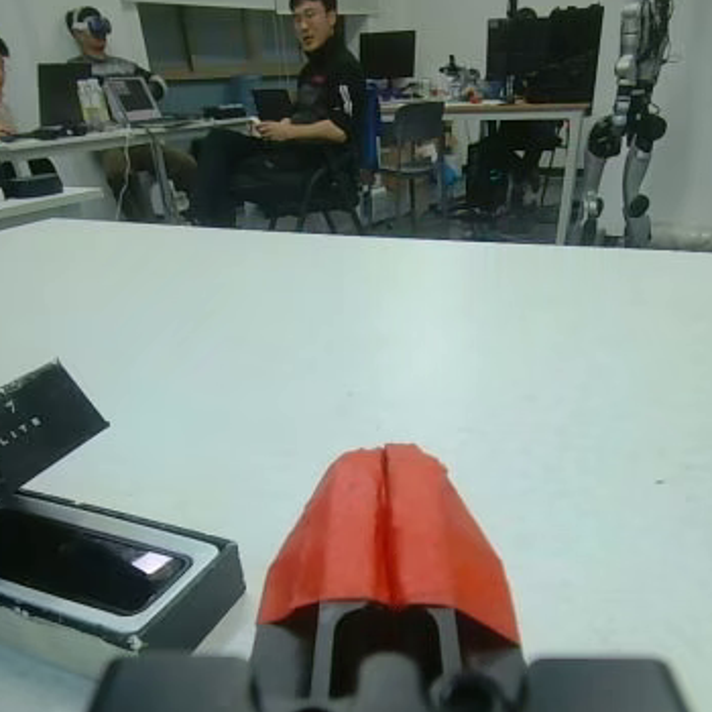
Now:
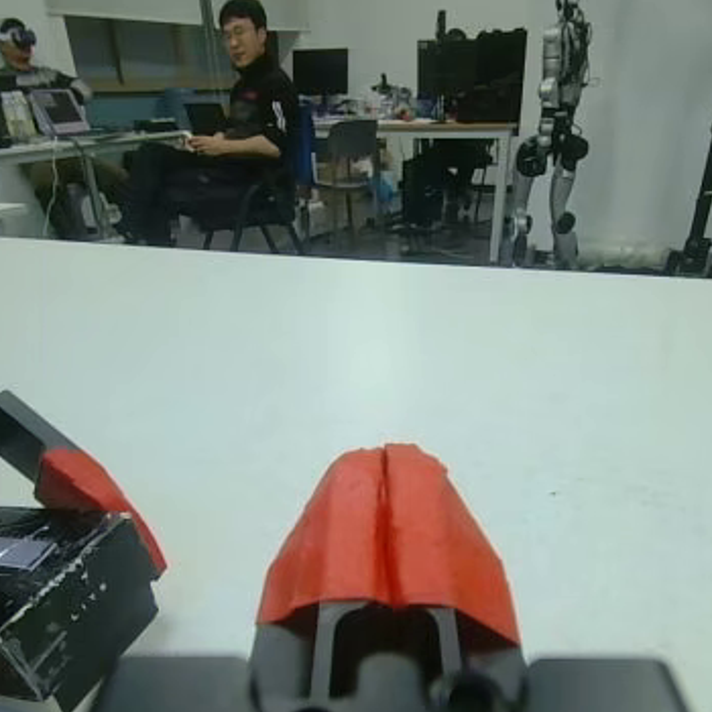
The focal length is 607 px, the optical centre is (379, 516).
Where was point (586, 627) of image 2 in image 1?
[692, 627]
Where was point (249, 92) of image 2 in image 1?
[316, 76]
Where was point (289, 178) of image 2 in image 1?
[354, 162]
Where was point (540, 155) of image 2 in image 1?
[614, 135]
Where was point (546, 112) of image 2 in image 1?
[622, 90]
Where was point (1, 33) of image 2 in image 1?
[78, 22]
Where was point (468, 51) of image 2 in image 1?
[541, 30]
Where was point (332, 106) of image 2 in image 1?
[398, 90]
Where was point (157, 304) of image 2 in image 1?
[228, 284]
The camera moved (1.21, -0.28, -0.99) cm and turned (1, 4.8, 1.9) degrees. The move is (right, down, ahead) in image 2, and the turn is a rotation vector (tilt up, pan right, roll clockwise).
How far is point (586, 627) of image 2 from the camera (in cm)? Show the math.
In image 1: (692, 627)
Lens distortion: small
Corrected for the turn = (692, 627) rotated by (-1, -4.8, -1.9) degrees = (635, 624)
Disparity in x = 635 - 586 = 49 px
Pixels from centre = 635 - 379 = 256 px
Depth = (focal length * move right - pixels from centre * move ahead) / disparity = (607 * 1.21 - 256 * (-0.99)) / 49 = (734.47 - (-253.44)) / 49 = 987.91 / 49 = 20.2 cm
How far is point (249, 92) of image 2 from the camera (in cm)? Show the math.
In image 1: (316, 76)
Lens distortion: small
Corrected for the turn = (316, 76) rotated by (-1, -4.8, -1.9) degrees = (251, 89)
Disparity in y = 89 - 92 = -3 px, too small to triangulate
Depth by eye: about 235.1 cm
